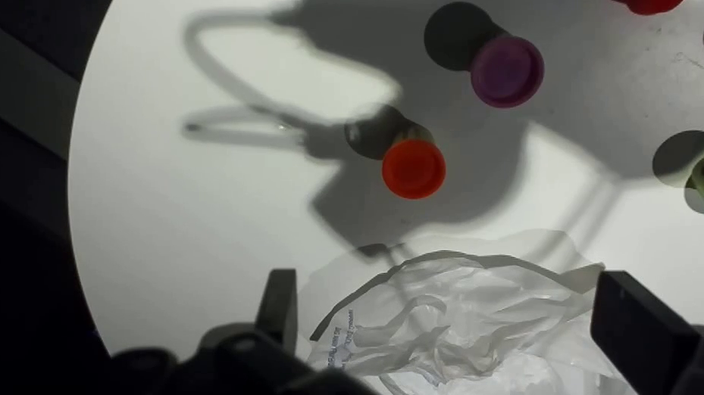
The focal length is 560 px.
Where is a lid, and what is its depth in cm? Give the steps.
Position in the image: (412, 169)
Opposite edges: (382, 169), (445, 169)
Span in the image = 445 − 382 = 63 px
Real span ≈ 5.1 cm
Depth = focal length × real span ÷ span in the image = 560 × 5.1 ÷ 63 = 45.3 cm
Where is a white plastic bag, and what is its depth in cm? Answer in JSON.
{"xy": [463, 335], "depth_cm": 56.7}
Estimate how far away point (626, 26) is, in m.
0.424
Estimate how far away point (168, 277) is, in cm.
59.7
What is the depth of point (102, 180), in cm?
54.8
